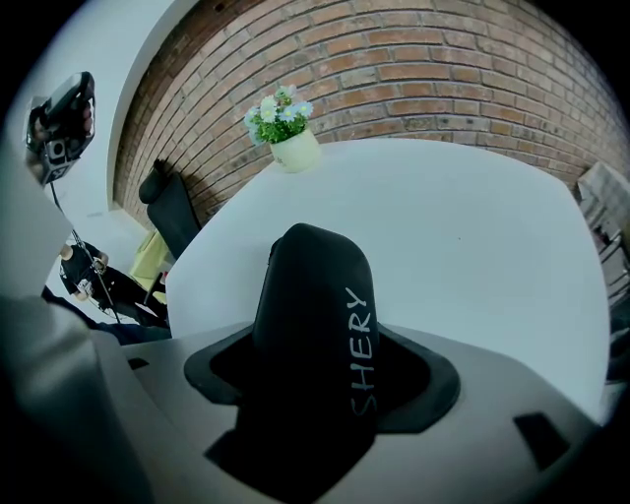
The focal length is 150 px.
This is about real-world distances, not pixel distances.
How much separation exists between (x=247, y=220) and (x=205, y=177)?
71.6 cm

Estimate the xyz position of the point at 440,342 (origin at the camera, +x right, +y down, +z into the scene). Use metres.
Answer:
(0.118, 0.084, 0.103)

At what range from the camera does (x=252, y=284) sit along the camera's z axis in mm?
178

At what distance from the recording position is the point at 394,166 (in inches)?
8.35

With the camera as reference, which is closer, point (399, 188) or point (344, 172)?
point (399, 188)

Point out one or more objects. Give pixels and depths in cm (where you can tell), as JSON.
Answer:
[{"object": "case", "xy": [315, 314], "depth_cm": 8.4}, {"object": "table", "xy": [472, 226]}]

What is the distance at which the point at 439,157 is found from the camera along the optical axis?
0.188m

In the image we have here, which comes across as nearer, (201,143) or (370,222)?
(370,222)

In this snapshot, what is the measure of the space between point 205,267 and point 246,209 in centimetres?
15.4

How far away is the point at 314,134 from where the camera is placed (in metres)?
0.465

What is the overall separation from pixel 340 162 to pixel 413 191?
174mm

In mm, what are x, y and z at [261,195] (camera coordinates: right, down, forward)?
(-127, -135, 327)

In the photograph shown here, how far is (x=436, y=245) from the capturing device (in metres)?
0.121

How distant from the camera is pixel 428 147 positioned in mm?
215

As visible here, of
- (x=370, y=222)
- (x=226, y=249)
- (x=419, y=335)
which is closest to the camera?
(x=419, y=335)

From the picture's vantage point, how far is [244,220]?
28.6 centimetres

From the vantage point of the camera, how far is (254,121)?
22.7 cm

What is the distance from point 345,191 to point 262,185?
253 millimetres
